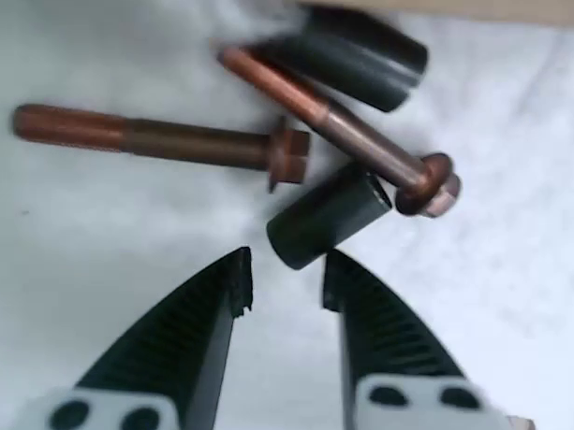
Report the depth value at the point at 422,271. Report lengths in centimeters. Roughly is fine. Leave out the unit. 15
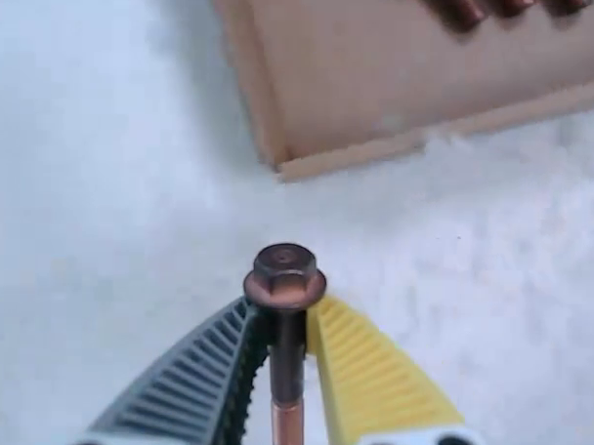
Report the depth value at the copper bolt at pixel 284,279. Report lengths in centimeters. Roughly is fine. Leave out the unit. 11
